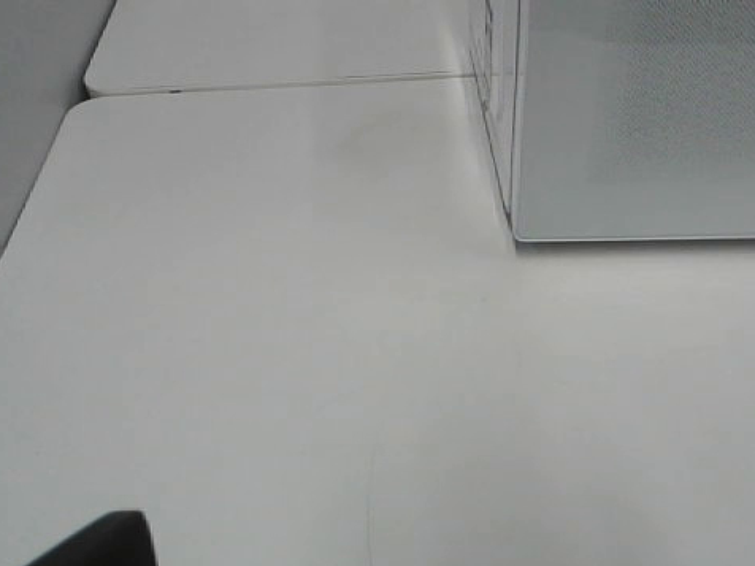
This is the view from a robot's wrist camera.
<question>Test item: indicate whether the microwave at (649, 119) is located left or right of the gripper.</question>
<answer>Right</answer>
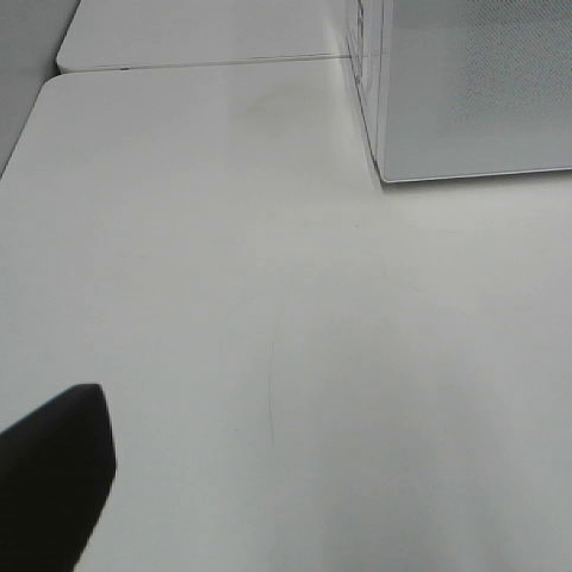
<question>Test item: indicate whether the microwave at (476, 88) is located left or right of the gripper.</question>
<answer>Right</answer>
